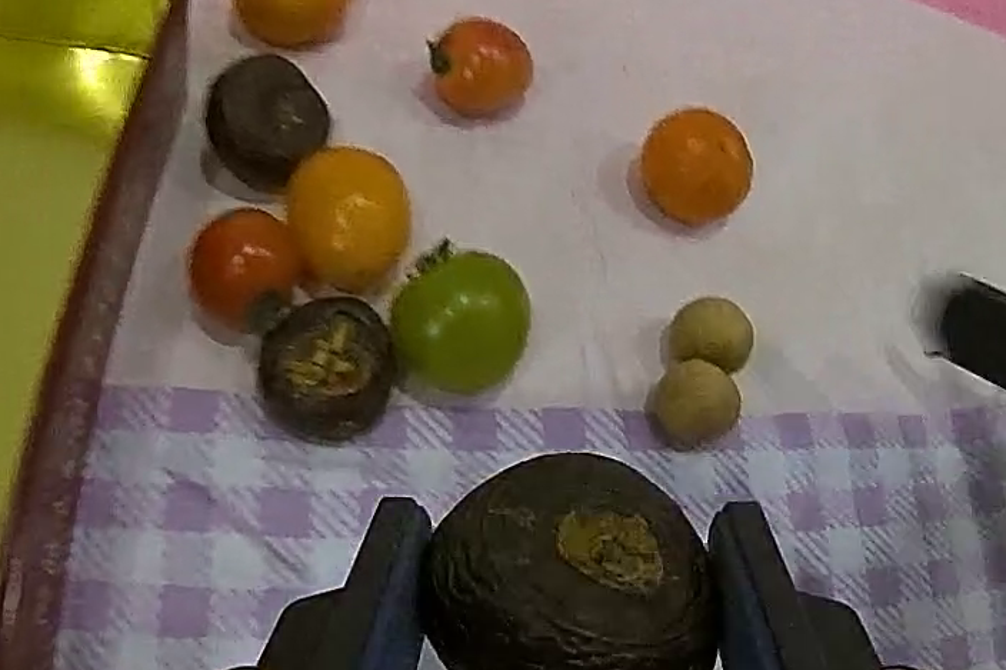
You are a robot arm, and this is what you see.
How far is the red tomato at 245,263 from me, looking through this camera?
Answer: Roughly 21.2 cm from the viewpoint.
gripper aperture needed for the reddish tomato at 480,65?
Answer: Just about 3.4 cm.
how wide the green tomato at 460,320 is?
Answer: Looks like 3.7 cm.
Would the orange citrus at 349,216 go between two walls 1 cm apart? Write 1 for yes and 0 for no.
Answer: 0
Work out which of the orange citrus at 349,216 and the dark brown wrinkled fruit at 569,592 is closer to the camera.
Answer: Should be the dark brown wrinkled fruit.
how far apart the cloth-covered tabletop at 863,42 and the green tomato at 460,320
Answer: About 27.3 cm, straight-line.
